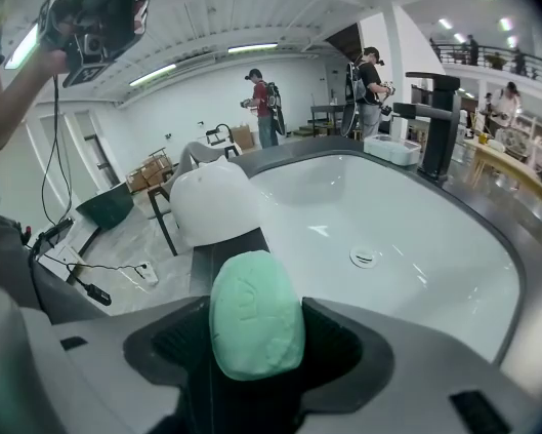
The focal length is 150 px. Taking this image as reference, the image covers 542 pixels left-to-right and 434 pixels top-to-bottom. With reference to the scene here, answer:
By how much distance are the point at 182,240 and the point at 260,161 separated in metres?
1.33

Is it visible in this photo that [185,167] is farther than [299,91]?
No

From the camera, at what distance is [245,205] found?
0.16m

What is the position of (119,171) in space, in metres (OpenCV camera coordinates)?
(-3.855, -1.224, 2.844)

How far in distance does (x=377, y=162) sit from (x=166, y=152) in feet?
18.32

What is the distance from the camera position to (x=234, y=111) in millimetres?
4177

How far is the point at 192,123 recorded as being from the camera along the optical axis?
13.103 feet

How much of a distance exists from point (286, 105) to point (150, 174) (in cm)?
447.5

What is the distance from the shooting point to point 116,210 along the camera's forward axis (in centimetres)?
191.6

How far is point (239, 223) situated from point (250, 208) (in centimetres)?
2.0

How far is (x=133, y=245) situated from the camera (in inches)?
55.11

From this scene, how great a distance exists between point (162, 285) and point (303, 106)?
588.5 cm

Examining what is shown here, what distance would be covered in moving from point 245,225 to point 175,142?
17.898 ft

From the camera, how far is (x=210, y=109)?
3950mm

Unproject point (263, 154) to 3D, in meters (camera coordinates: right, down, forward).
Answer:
(-0.020, -0.189, 0.449)

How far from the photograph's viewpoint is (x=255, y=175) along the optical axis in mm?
345

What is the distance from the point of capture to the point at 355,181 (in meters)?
0.36

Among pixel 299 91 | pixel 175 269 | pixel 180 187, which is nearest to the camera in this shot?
pixel 180 187

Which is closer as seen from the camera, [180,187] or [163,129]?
[180,187]

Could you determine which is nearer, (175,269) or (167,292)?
(167,292)

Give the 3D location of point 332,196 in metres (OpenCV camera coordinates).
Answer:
(0.158, -0.053, 0.384)

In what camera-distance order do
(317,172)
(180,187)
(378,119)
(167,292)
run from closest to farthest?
(180,187)
(317,172)
(167,292)
(378,119)

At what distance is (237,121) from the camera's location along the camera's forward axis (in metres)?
4.38
